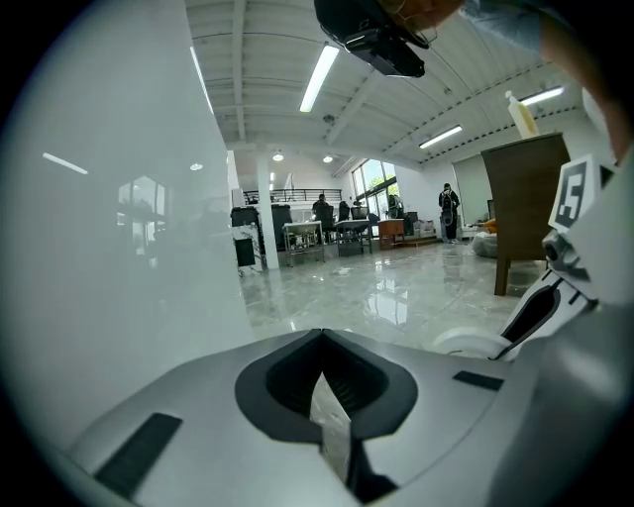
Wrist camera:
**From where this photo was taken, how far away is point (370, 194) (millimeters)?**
6397 mm.

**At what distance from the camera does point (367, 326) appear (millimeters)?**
579 mm.

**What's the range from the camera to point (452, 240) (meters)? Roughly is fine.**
3.51 m.

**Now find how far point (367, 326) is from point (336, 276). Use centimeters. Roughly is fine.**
96 cm.

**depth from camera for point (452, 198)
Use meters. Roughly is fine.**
3.22 m.

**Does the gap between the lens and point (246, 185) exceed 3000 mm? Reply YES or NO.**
YES.

